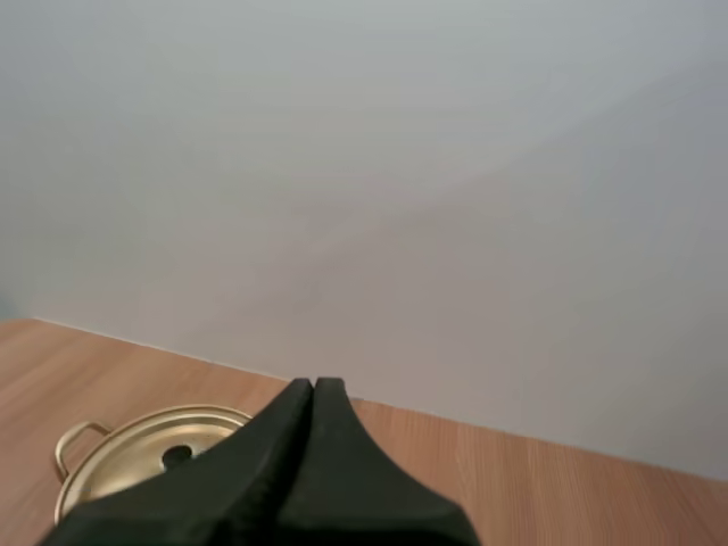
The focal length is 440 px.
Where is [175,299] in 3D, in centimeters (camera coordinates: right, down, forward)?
(-25.4, 3.0, 58.4)

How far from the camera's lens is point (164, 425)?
0.414 m

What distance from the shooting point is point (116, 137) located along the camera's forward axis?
502 mm

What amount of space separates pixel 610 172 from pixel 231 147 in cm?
38.0

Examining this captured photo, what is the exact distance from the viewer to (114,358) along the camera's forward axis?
599 millimetres

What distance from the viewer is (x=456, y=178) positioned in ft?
1.427

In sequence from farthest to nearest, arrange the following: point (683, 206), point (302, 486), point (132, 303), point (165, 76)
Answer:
point (132, 303), point (165, 76), point (683, 206), point (302, 486)

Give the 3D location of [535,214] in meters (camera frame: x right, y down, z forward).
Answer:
(0.165, -0.062, 0.432)

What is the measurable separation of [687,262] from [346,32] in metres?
0.388

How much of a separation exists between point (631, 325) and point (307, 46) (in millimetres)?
429

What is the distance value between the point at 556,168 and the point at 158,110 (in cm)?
41.7

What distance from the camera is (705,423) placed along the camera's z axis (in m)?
0.479

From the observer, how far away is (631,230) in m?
0.417

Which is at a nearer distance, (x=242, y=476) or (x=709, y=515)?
(x=242, y=476)

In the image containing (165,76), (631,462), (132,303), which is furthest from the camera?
(132,303)

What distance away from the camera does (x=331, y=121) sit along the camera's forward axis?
0.439 metres

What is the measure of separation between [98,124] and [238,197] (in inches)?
7.20

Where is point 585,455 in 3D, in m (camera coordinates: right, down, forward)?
(0.259, 0.211, 0.518)

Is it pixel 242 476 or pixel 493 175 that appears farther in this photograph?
pixel 493 175

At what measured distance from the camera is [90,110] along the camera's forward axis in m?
0.496

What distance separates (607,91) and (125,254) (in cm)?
57.3

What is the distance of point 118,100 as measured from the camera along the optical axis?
1.581 ft

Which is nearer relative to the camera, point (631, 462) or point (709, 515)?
point (709, 515)
